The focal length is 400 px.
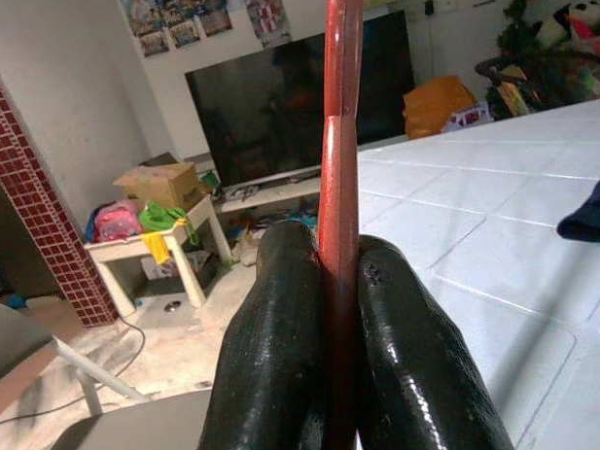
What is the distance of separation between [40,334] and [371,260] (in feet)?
2.699

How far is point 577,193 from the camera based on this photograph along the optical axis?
1.148 ft

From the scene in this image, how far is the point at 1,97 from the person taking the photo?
1521 mm

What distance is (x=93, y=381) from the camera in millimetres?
761

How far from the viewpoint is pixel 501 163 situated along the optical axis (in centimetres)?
47.0

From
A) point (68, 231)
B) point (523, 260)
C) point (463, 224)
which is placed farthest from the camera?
point (68, 231)

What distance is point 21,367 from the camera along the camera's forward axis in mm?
742

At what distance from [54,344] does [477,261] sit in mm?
750

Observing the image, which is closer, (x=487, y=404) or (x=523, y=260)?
(x=487, y=404)

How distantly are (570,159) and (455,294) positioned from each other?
28.2 cm

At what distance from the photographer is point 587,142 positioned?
1.529 feet

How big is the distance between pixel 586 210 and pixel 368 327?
0.318m

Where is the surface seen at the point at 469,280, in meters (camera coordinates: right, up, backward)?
(0.116, -0.038, -0.270)

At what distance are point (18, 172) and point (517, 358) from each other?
1.913 meters

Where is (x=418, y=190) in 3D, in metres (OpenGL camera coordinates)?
(0.140, 0.041, -0.462)

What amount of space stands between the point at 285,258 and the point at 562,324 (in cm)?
20.5

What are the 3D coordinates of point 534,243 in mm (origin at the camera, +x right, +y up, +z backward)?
(175, -14, -291)

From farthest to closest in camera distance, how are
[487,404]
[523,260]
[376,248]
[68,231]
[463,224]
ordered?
[68,231], [463,224], [523,260], [376,248], [487,404]

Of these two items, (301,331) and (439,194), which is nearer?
(301,331)

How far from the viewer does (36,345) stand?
712 mm

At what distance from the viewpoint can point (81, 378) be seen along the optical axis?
2.426ft

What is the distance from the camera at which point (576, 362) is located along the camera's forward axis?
186mm
